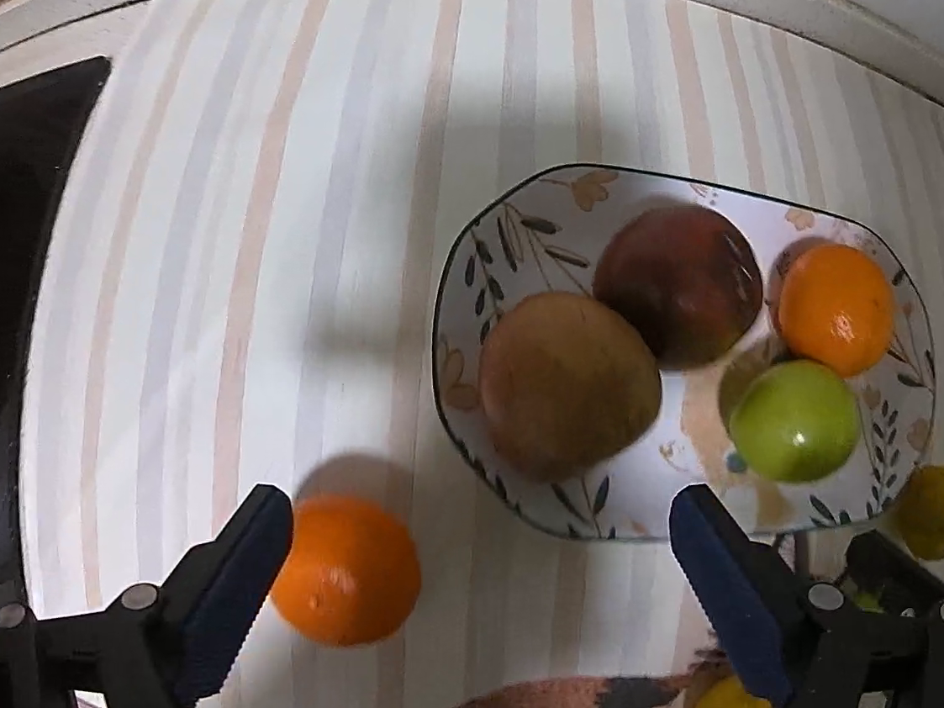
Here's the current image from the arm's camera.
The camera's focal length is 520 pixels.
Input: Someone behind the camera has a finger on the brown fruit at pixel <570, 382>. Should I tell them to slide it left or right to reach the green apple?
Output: Right
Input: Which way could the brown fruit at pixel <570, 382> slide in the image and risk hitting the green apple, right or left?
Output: Right
